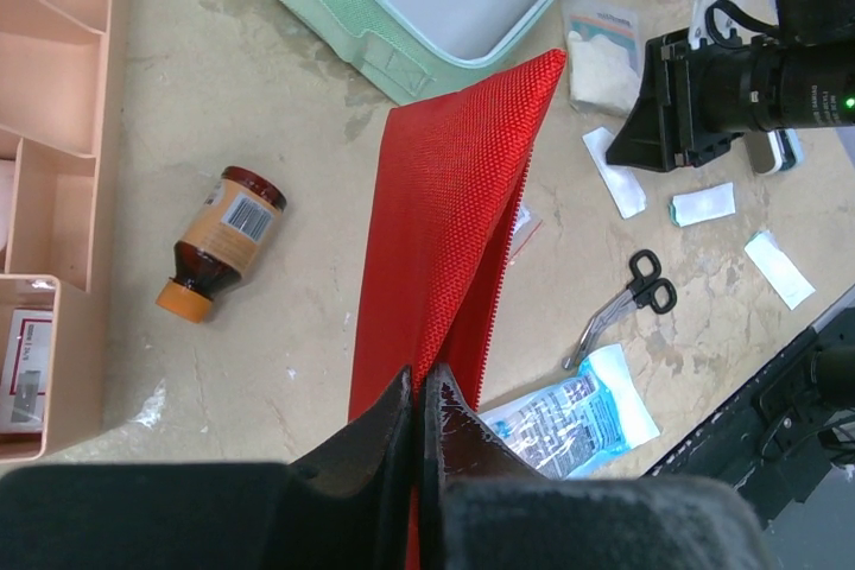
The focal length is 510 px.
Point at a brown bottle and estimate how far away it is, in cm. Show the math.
Position in the image: (217, 248)
Endpoints: (174, 312), (263, 180)
Apparent span = √((263 − 174)² + (312 − 180)²) = 159 px
Physical span ≈ 9.7 cm
Depth = focal length × physical span ÷ apparent span = 510 × 9.7 ÷ 159 = 31.1 cm
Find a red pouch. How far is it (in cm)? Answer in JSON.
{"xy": [458, 137], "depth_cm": 13.5}
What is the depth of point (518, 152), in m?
0.13
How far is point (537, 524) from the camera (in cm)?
3.2
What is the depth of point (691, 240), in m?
0.51
